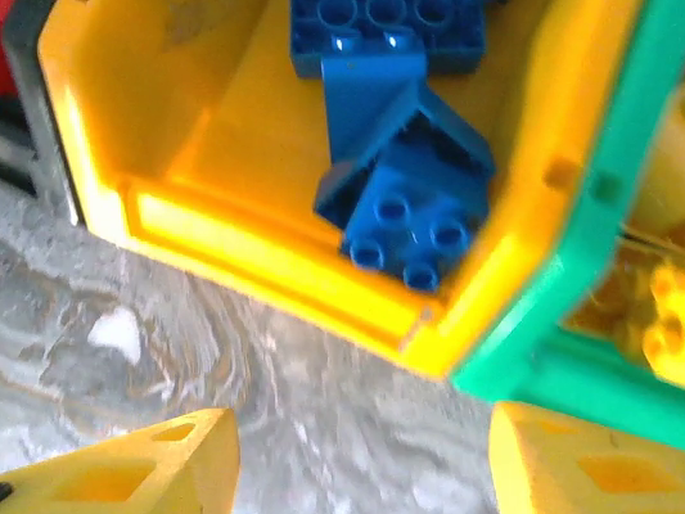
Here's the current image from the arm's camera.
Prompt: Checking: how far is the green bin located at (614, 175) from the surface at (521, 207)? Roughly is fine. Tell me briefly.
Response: approx 2cm

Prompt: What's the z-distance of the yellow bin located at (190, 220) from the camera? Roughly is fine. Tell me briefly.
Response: 14cm, roughly.

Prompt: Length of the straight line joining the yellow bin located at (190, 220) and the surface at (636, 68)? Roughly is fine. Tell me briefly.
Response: Roughly 12cm.

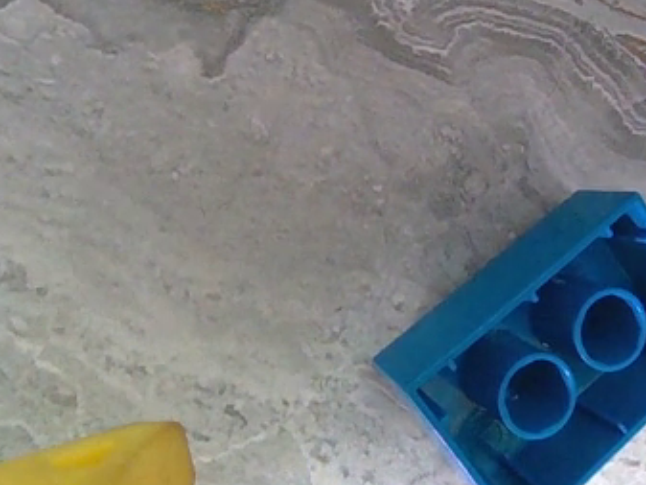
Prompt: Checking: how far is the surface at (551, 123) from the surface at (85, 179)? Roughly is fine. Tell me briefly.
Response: approx 8cm

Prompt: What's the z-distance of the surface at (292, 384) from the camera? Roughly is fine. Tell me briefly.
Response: 13cm, roughly.

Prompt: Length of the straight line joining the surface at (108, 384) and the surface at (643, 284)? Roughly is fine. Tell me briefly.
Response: Roughly 9cm.

